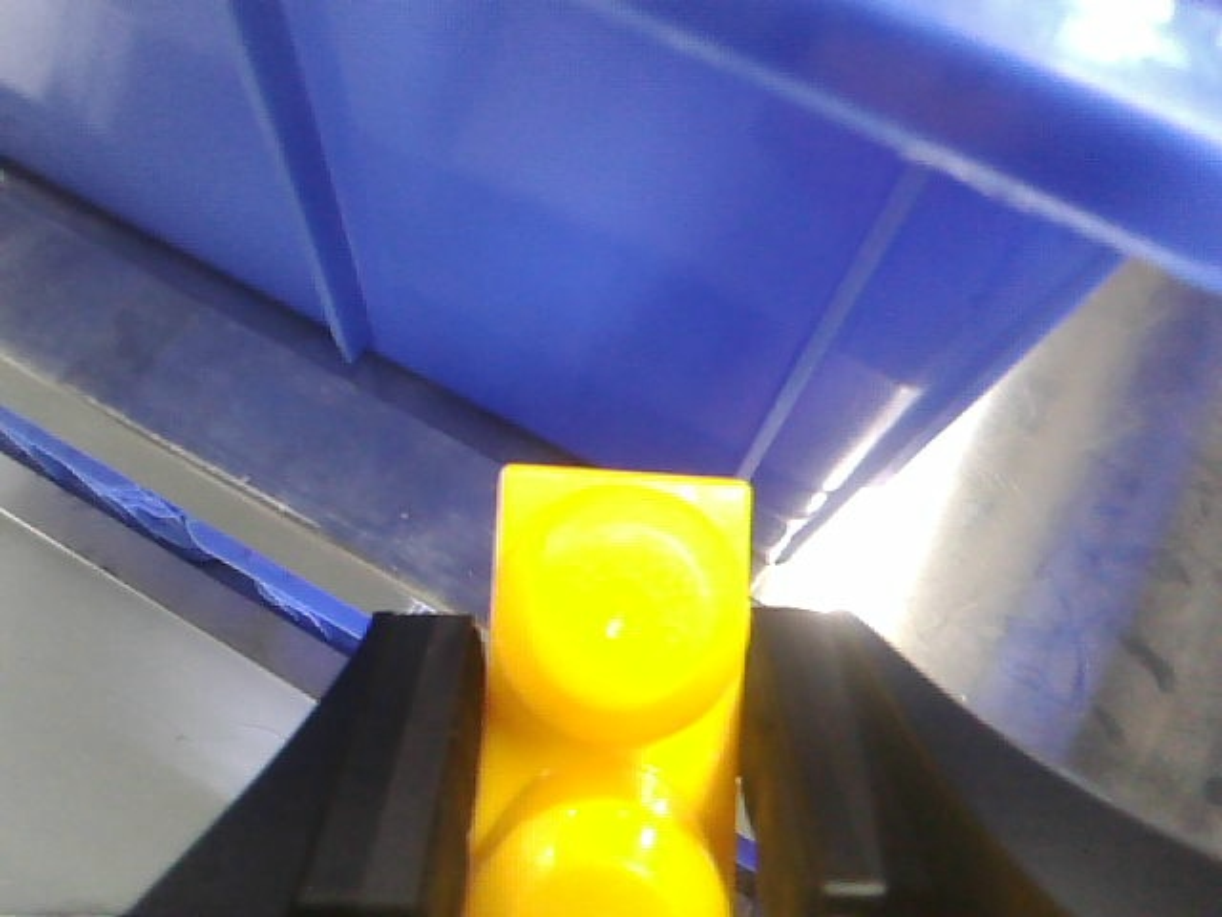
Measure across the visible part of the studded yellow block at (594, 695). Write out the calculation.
Physical size: about 2.9 cm
Opposite edges: (490, 690), (738, 704)
Size in the image = sqrt((738 - 490)^2 + (704 - 690)^2) = 248 px
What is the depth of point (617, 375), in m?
0.191
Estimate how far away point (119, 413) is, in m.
0.227
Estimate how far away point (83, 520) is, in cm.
74.3
